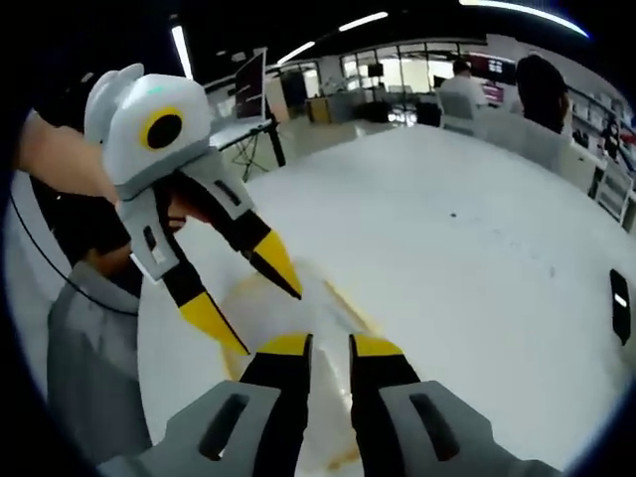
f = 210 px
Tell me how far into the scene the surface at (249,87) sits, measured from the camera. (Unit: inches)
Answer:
21.2in
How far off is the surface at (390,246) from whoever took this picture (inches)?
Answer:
11.4in
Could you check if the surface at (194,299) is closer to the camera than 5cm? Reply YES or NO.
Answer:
NO
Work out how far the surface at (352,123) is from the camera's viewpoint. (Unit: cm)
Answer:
419.5cm
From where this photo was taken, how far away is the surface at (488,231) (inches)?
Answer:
10.7in
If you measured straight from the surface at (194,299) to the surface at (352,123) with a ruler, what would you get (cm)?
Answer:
494.4cm
